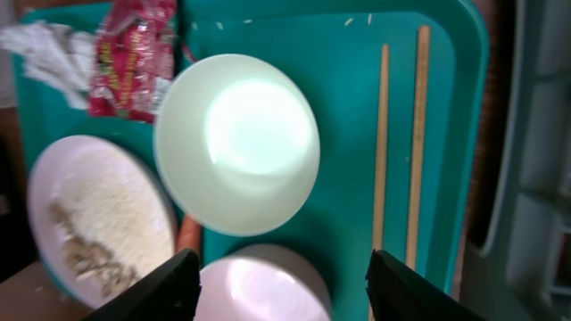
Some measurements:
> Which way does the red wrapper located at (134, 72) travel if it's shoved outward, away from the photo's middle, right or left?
Left
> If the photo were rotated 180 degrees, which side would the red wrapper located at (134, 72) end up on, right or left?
Right
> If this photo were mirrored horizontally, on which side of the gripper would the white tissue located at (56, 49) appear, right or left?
Right
